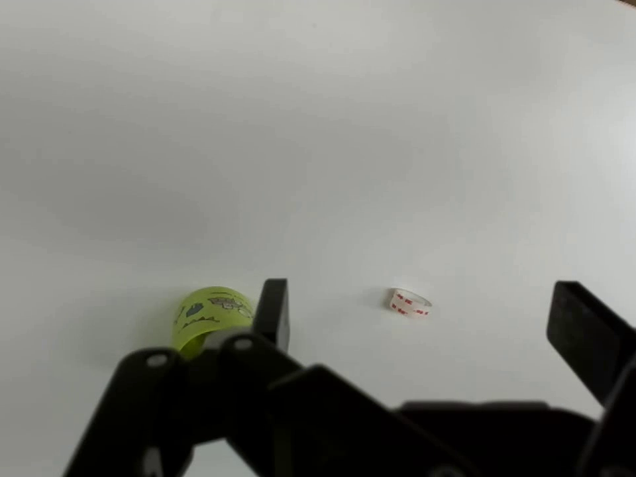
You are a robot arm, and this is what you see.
<question>So how far is the mug @ (210, 309) from the tape @ (411, 302)? I need it in inches. Just the number.</question>
<answer>8.7</answer>
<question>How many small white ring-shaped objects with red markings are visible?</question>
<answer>There is one such object.</answer>
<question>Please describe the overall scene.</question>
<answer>A yellow-green cup with dark printed designs and a small white ring with red markings rest on a plain white surface. The black parts of a gripper extend into the lower portion of the view, partly covering the cup.</answer>
<question>In this picture, how far from the camera is the spot at (272, 93)? I need it in inches. Just the number.</question>
<answer>18.0</answer>
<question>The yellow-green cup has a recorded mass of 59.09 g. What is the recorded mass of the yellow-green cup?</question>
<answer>The recorded mass of the yellow-green cup is 59.09 g.</answer>
<question>In this picture, how far from the camera is the tape @ (411, 302)? I need it in inches. Just the number.</question>
<answer>21.2</answer>
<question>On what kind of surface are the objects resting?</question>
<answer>A plain white surface</answer>
